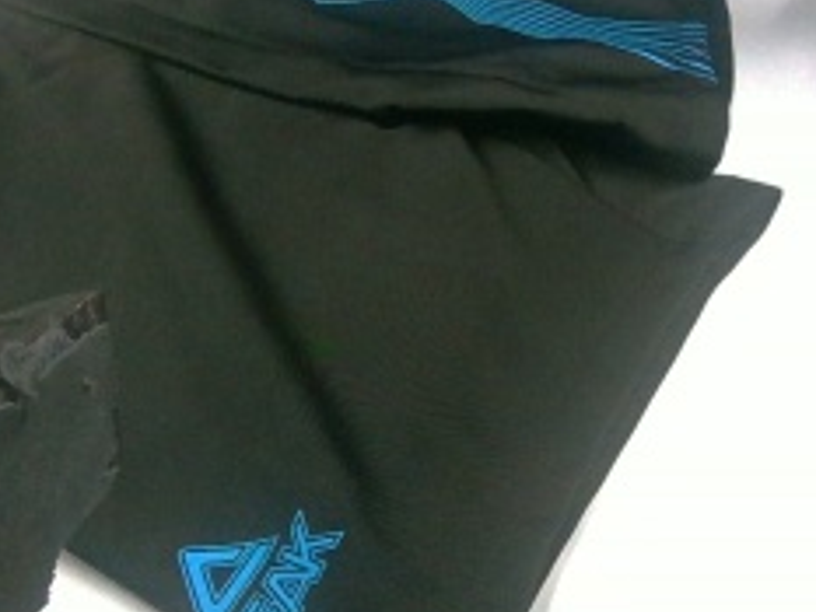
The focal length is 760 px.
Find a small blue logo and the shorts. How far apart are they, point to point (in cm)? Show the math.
Small blue logo: at (257, 582), depth ≈ 15.5 cm
Shorts: at (376, 260), depth ≈ 22.1 cm
Gap in the image plane ≈ 7.2 cm
Depth gap = 22.1 - 15.5 = 6.6 cm
Straight-line distance = sqrt(gap in the image plane^2 + depth gap^2) = sqrt(7.2^2 + 6.6^2) = 9.8 cm
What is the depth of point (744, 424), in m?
0.197
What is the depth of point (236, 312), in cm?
20.4
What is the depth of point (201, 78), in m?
0.274
